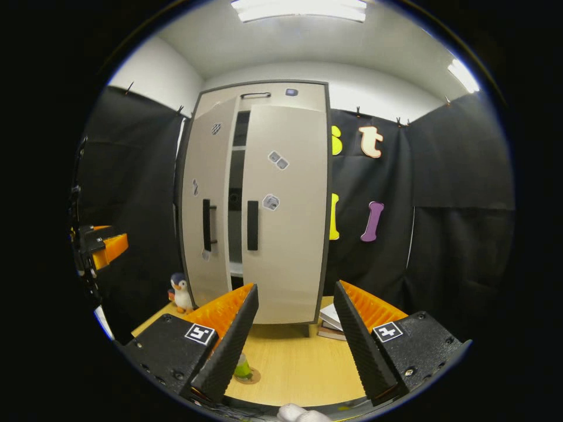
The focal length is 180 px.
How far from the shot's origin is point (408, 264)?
3.179ft

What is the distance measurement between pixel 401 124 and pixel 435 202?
77.3 centimetres

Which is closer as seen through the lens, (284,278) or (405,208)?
(284,278)

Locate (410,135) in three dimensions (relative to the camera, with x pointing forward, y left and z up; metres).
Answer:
(0.951, -0.979, 0.706)

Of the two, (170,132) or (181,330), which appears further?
(170,132)

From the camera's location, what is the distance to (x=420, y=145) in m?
0.855

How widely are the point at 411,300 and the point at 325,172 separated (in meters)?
1.198

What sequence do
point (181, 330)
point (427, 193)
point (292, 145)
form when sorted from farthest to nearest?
point (427, 193) > point (292, 145) > point (181, 330)

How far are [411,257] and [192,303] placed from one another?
53.70 inches

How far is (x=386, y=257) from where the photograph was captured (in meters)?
1.012

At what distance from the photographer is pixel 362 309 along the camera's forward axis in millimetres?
90

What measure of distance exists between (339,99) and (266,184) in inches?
44.14

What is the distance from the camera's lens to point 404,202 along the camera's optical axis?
99.6 centimetres

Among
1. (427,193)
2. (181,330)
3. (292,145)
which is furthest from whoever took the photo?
(427,193)

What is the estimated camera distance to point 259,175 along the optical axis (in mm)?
519

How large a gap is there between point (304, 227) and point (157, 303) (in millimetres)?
1273

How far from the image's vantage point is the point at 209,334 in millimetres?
60

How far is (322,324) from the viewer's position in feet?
1.857

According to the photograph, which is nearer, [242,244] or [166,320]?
[166,320]

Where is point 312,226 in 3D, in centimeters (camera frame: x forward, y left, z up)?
(51.5, -9.2, -5.1)

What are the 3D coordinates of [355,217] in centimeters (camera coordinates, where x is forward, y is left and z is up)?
(102.5, -45.3, -4.1)

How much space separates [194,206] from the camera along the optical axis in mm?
508

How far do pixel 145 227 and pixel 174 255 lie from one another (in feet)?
1.131
